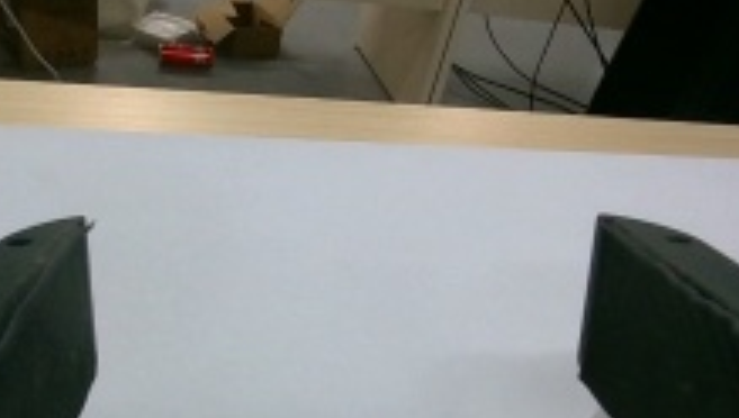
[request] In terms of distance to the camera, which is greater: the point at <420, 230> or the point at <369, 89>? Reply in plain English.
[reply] The point at <369, 89> is the more distant one.
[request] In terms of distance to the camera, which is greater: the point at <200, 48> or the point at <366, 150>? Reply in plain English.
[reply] The point at <200, 48> is the more distant one.
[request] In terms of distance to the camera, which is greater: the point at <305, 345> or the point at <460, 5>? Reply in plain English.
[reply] The point at <460, 5> is the more distant one.
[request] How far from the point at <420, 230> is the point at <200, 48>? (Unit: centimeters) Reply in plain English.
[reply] Approximately 177.5cm.
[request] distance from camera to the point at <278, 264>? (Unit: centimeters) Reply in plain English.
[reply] About 32.2cm.
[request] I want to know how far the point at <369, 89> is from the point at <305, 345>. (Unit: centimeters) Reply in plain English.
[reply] Just about 185.5cm.
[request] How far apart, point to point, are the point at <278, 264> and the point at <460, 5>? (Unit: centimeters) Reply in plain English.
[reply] Around 153.8cm, point to point.
